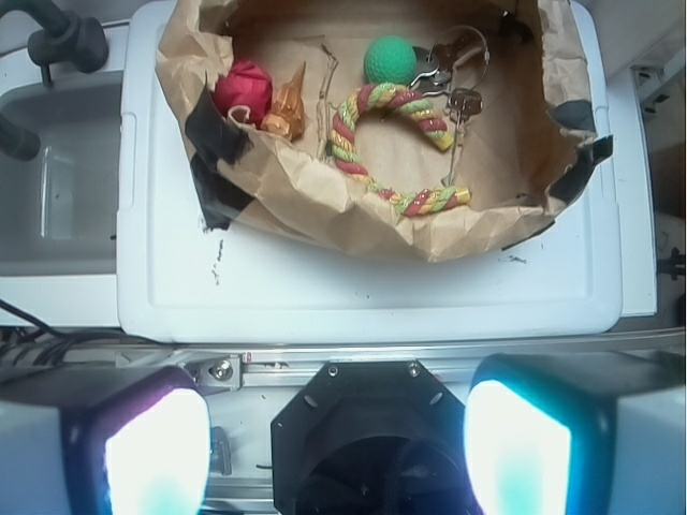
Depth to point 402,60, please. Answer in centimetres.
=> Maybe 25.5 cm.
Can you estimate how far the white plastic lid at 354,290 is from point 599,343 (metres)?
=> 0.206 m or so.
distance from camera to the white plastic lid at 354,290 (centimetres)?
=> Around 27.8 cm.
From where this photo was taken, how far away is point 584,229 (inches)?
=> That's 11.0 in.
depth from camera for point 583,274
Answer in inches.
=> About 10.9 in from the camera.
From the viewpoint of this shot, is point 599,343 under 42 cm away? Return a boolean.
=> true
